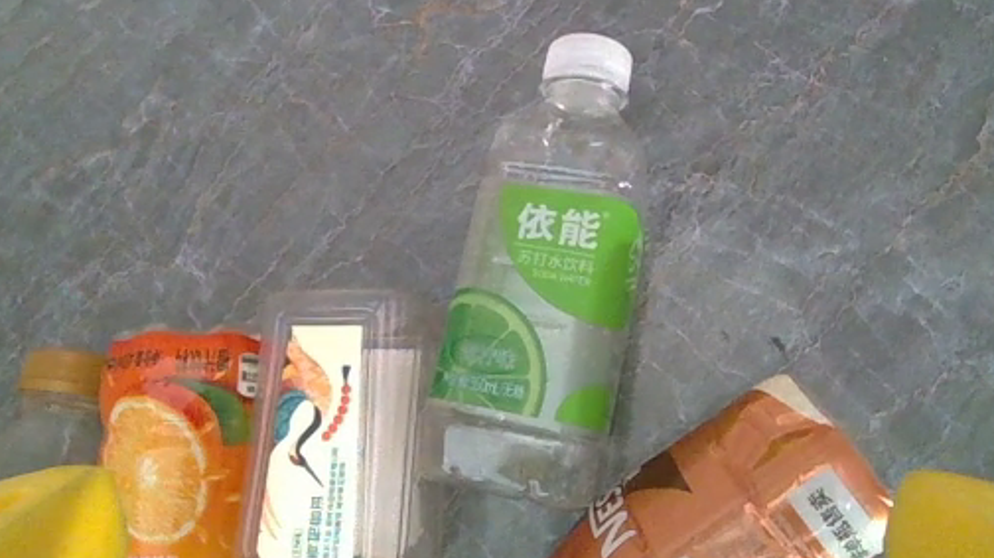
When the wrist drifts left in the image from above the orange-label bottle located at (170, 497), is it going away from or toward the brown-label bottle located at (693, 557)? away from
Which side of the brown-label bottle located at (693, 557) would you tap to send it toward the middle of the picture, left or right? right
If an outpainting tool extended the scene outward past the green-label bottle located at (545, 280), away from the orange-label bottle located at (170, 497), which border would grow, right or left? right
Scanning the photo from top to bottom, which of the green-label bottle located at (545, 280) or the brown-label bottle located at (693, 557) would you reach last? the brown-label bottle
